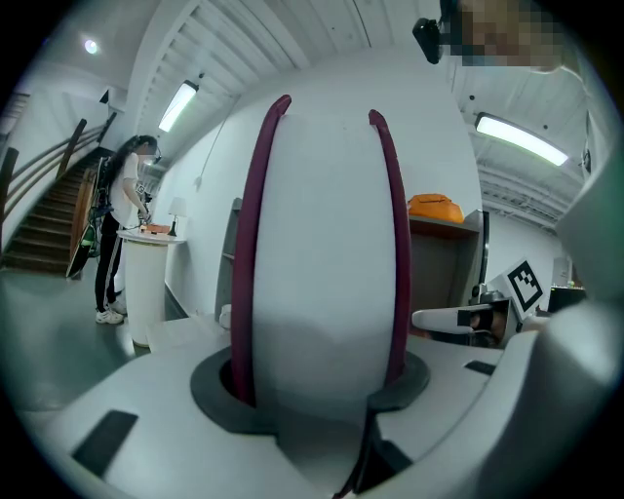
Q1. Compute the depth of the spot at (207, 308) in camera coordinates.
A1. The spot at (207, 308) sits about 33.7 inches away.

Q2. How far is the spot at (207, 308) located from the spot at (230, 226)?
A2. 26.2 inches or so.

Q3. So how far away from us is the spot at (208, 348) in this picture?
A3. It's 15.8 inches away.

